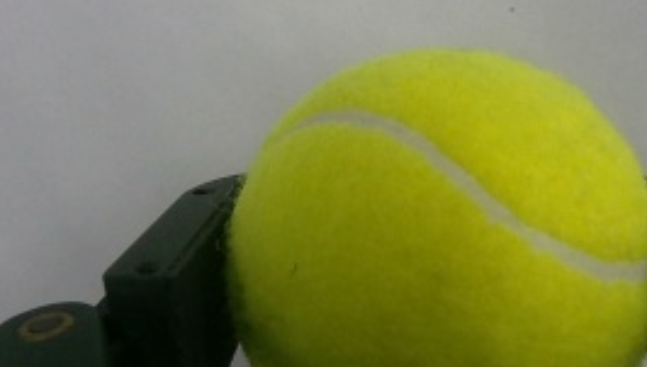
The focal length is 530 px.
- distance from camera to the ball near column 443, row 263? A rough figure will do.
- 6 cm
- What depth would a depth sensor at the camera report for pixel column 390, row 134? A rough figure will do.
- 7 cm
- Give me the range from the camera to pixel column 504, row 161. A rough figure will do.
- 6 cm
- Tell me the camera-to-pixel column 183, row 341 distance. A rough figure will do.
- 7 cm
